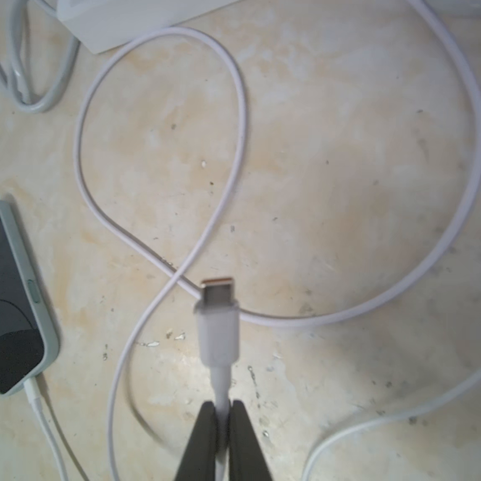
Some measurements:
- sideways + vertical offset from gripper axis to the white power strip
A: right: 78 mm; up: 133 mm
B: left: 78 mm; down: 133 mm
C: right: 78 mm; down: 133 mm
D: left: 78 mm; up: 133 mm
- D
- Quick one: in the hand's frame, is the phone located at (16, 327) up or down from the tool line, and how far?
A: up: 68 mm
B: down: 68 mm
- B
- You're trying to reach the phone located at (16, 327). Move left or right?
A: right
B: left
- B
